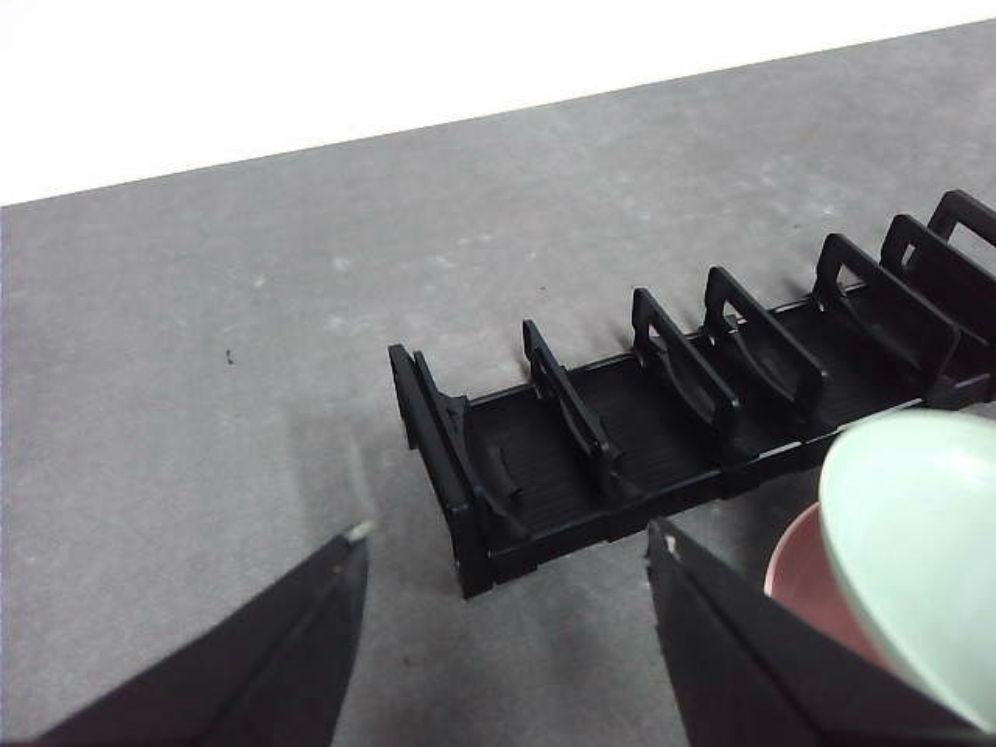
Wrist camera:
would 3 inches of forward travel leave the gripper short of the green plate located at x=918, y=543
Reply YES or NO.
YES
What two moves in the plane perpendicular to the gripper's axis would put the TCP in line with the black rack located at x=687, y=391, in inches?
4.1 inches right, 3.4 inches down
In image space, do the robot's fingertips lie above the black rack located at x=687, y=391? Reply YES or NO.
NO
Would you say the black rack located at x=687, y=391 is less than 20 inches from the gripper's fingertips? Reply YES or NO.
YES
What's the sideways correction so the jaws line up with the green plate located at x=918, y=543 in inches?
6.7 inches right
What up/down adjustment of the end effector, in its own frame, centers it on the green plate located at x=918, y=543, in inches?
3.9 inches down
